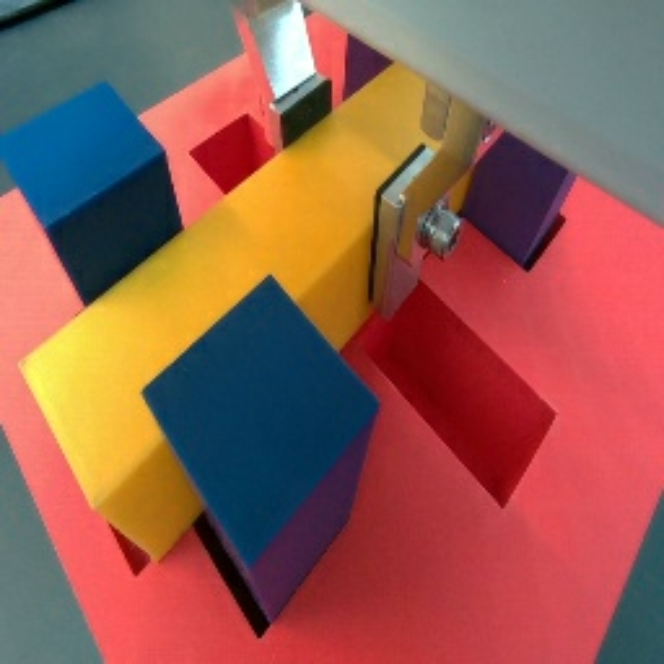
<question>What's the range from the camera to the bar at column 247, row 302? Answer in meters.</question>
<answer>About 0.079 m</answer>
<question>Would you say the posts at column 255, row 416 or pixel column 286, row 151 is farther from the camera?</question>
<answer>Pixel column 286, row 151</answer>
<question>Taking 0.03 m as the threshold, is pixel column 252, row 405 beyond it from the camera? (Y/N)</question>
<answer>Y</answer>
<question>Does the camera see pixel column 514, row 460 from a shorter distance than pixel column 294, row 475? (Y/N)</question>
<answer>N</answer>
<question>I want to know how far pixel column 501, row 520 is from the camera. Answer in meters.</question>
<answer>About 0.117 m</answer>
<question>please estimate depth for pixel column 291, row 416
Answer in meters.</question>
<answer>About 0.069 m</answer>
<question>Quick check: how far is the posts at column 255, row 416 from the bar at column 247, row 302? Answer in meters.</question>
<answer>About 0.018 m</answer>
